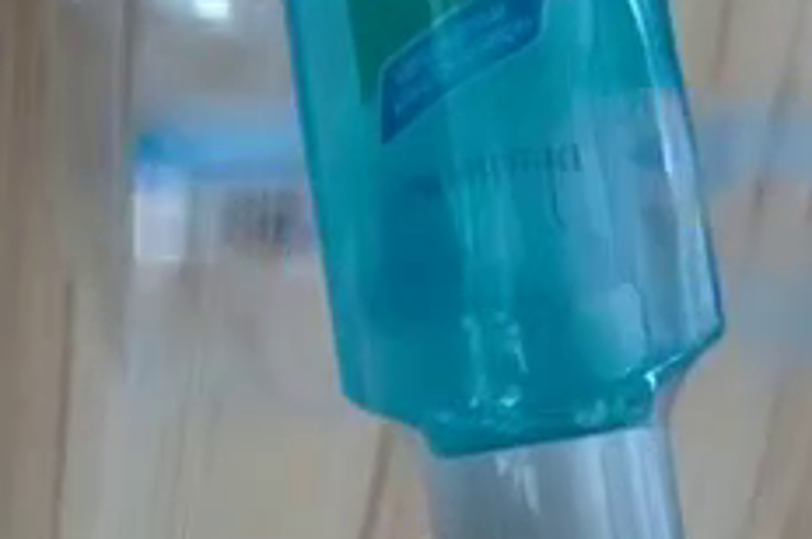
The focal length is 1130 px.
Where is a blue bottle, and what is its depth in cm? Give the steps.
Pixel: (523, 299)
Opposite edges: (324, 239), (697, 182)
Size in the image = √((697 − 324)² + (239 − 182)²) = 377 px
Real size ≈ 3.2 cm
Distance from the camera = focal length × real size ÷ size in the image = 1130 × 3.2 ÷ 377 = 9.6 cm
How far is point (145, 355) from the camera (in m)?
0.257
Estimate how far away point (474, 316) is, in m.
0.090
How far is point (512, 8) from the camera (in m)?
0.089
